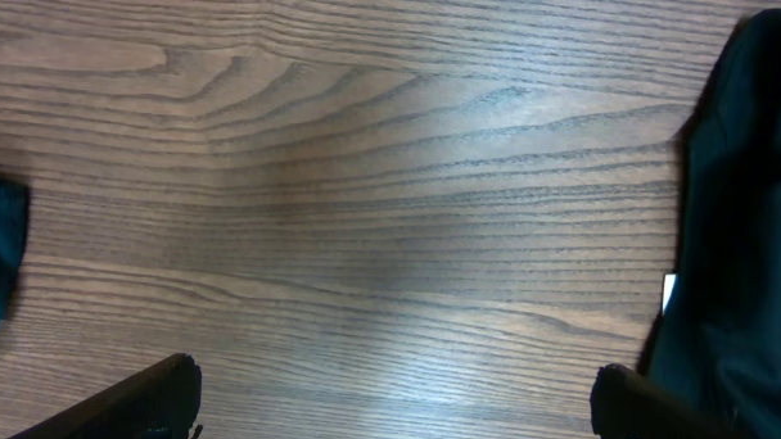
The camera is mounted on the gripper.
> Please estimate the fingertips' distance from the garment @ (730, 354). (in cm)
24.7 centimeters.
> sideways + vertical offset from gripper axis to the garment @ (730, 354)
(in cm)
Right: 19.4 centimeters / down: 9.9 centimeters.
